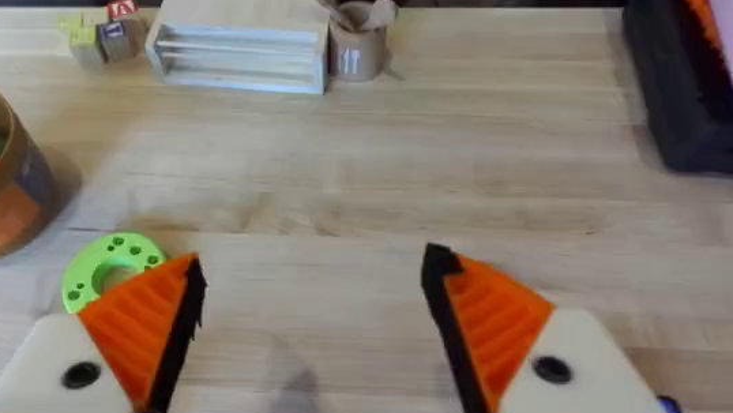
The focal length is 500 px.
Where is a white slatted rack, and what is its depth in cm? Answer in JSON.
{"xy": [236, 59], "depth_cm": 54.0}
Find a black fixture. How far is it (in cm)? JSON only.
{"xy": [679, 79], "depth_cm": 46.6}
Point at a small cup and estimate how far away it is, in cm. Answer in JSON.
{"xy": [354, 37], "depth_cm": 50.8}
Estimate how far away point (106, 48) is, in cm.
57.2
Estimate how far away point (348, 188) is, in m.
0.485
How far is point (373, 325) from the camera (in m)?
0.419
